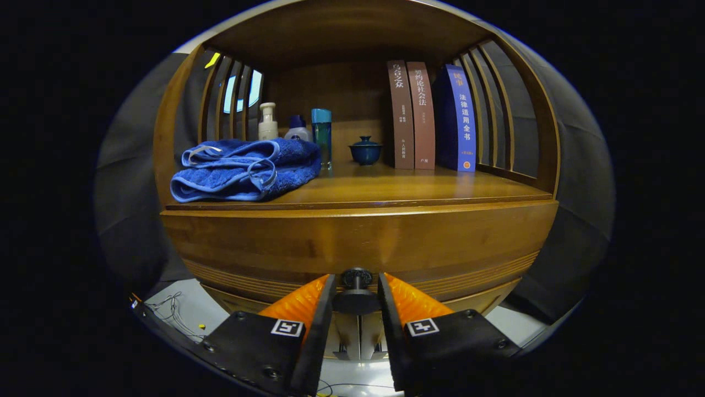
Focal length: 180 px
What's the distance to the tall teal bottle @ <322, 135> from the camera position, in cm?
Around 33.1 centimetres.
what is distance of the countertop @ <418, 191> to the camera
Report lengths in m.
Its depth is about 0.165 metres.
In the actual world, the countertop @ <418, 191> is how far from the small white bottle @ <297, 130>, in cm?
About 30.8 centimetres, straight-line.
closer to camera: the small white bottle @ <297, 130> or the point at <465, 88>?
The point at <465, 88>, I think.
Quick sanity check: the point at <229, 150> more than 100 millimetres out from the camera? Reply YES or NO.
YES
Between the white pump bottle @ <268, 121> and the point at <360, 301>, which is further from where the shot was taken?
The white pump bottle @ <268, 121>.
